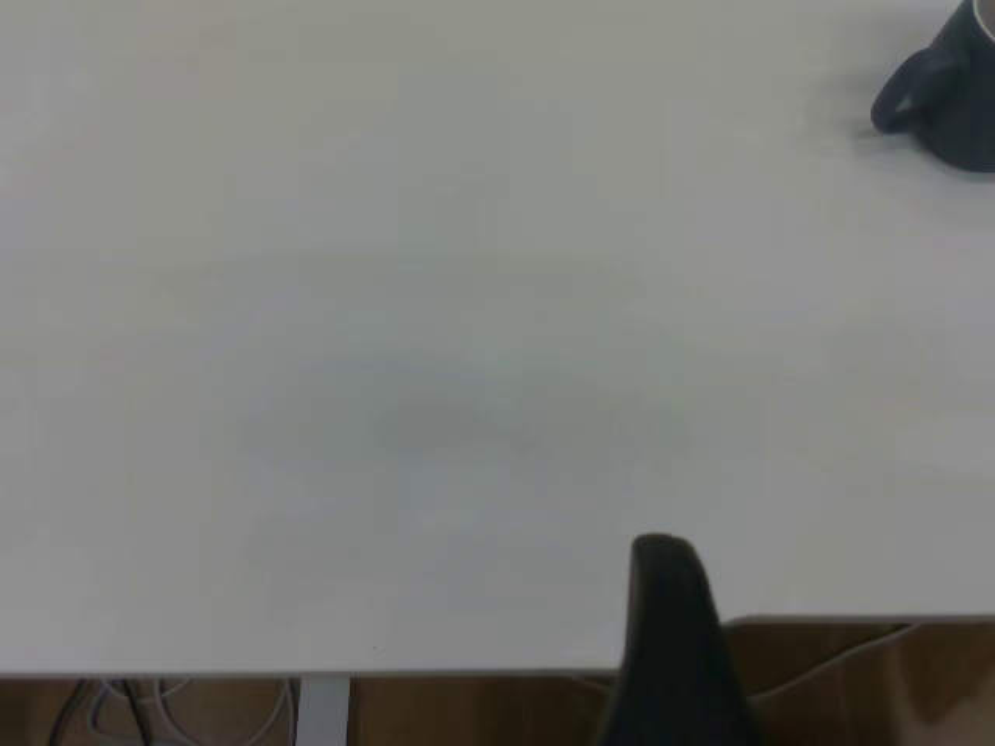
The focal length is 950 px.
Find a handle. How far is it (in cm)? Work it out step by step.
Location: (921, 78)
Edge pixels: (882, 130), (942, 50)
Apparent size = sqrt((942 - 882)^2 + (130 - 50)^2) = 100 px
Real size ≈ 5.6 cm
Depth = focal length * real size / apparent size = 950 * 5.6 / 100 = 53.2 cm
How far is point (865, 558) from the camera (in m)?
0.48
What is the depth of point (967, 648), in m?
1.39
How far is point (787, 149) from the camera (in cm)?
59.3
